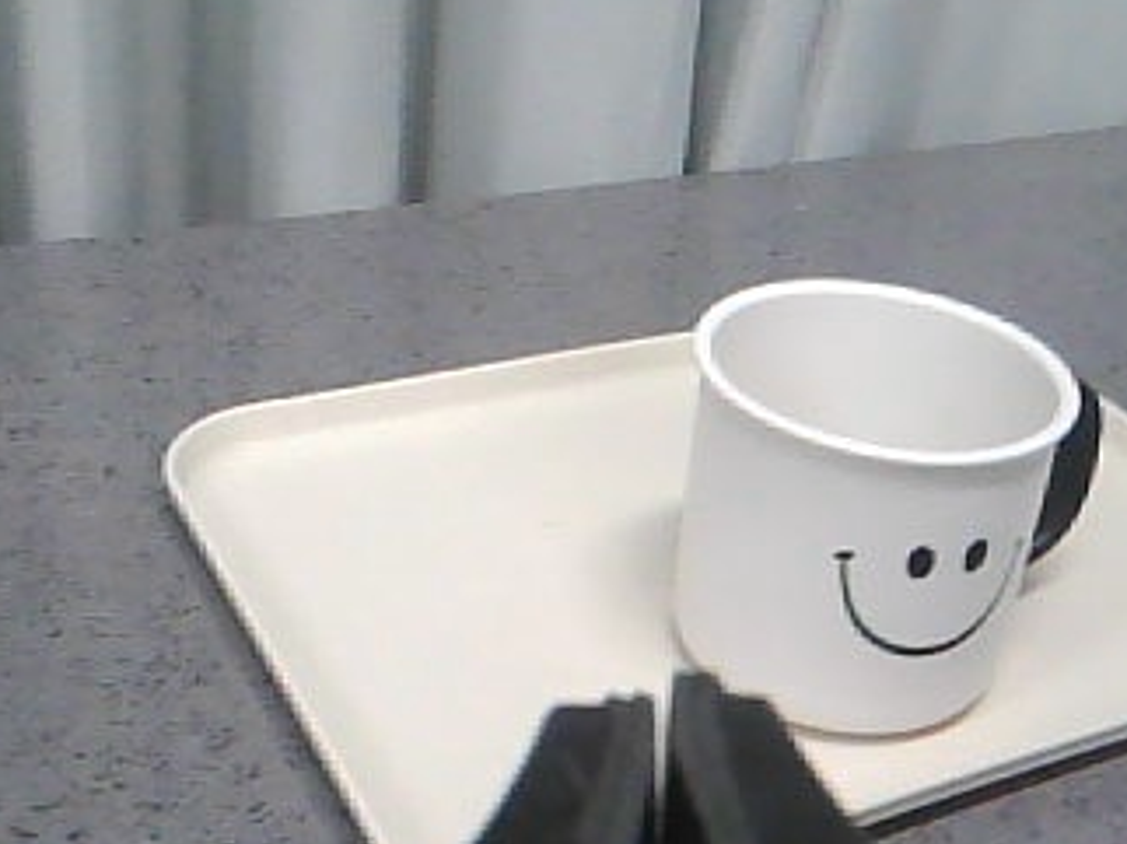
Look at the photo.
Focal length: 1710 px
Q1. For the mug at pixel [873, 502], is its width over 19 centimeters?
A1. no

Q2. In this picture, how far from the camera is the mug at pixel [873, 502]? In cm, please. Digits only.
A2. 38.1

